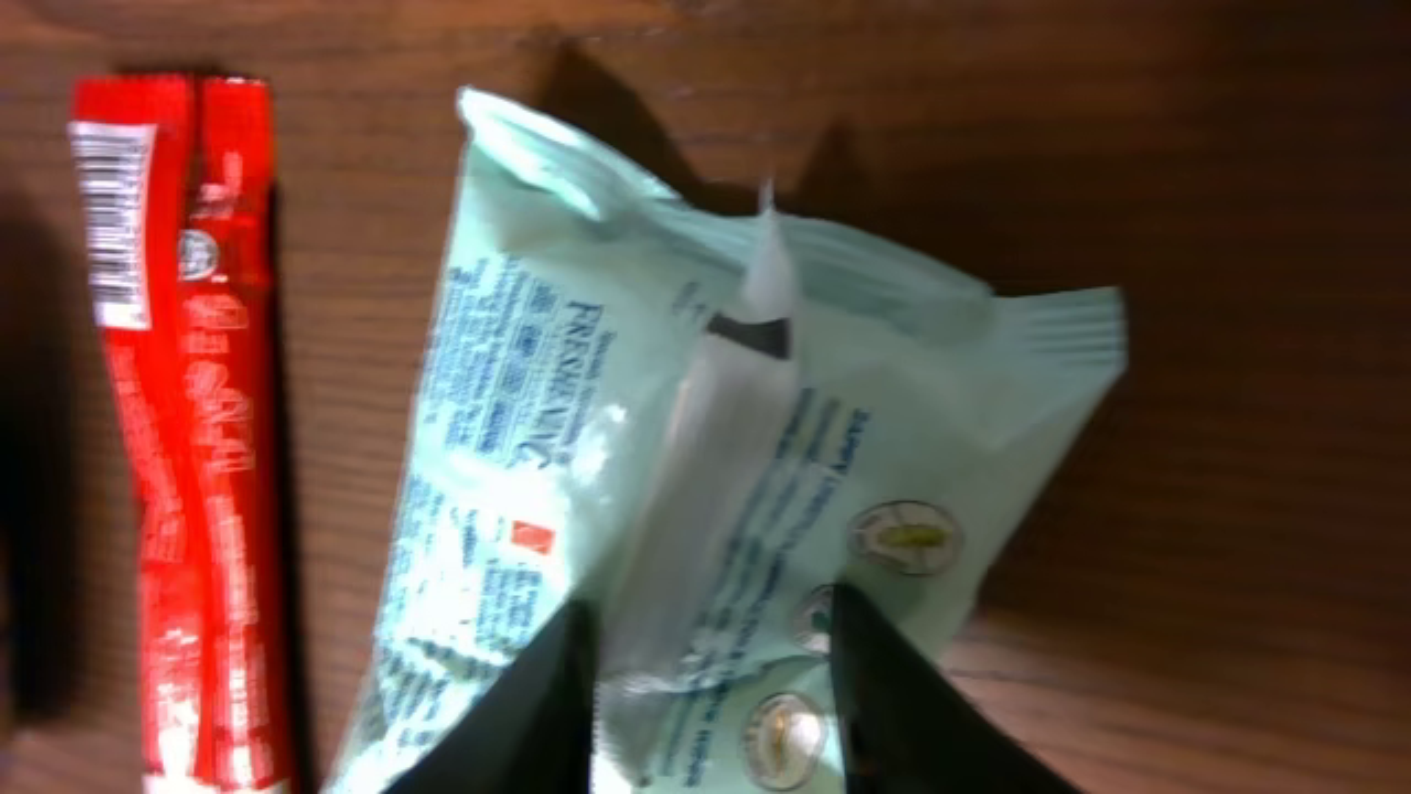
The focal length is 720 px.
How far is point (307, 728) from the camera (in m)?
0.14
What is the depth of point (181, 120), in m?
0.11
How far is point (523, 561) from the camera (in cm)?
9.0
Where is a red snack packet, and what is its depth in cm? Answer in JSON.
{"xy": [168, 133], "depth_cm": 11.0}
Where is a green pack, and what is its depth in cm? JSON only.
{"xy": [746, 411], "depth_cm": 8.0}
